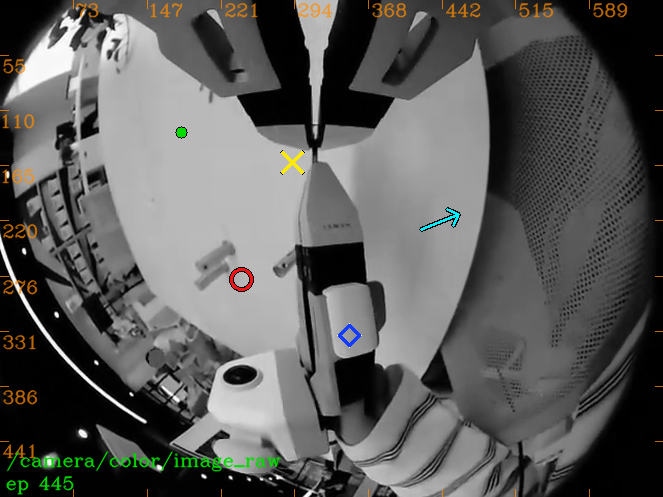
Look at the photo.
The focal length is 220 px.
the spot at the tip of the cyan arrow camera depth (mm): 162
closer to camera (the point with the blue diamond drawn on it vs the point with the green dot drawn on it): point with the blue diamond drawn on it
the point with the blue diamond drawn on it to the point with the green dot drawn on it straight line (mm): 352
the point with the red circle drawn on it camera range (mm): 352
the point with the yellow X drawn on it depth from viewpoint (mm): 208
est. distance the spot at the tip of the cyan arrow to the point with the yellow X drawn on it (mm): 164
